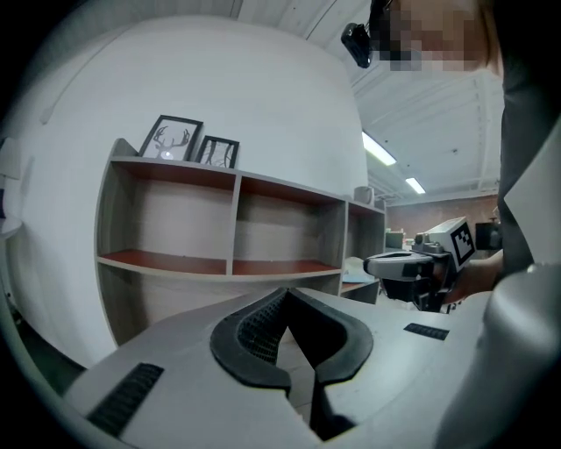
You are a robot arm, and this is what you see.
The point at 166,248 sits two hundred ninety millimetres from the camera.
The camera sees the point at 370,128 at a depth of one thousand six hundred eight millimetres.
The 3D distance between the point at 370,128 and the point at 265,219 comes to two thousand four hundred nine millimetres.
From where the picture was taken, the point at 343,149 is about five hundred sixty-four millimetres away.
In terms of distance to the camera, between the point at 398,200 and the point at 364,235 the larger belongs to the point at 398,200.
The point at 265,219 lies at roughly four hundred eight millimetres from the camera.
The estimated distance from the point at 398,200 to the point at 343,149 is four thousand nine hundred forty-four millimetres.
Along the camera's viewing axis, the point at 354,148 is six hundred five millimetres out.
